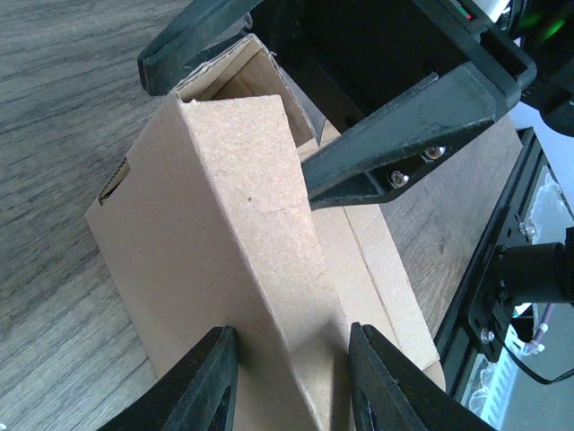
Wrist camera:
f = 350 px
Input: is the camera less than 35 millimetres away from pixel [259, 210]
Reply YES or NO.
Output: NO.
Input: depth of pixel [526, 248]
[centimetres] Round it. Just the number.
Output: 38
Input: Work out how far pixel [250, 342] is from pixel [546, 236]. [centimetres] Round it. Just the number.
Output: 58
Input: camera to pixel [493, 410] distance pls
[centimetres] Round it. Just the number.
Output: 35
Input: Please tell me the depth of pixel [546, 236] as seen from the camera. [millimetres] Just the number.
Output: 521
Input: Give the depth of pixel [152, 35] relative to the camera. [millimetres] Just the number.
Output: 213
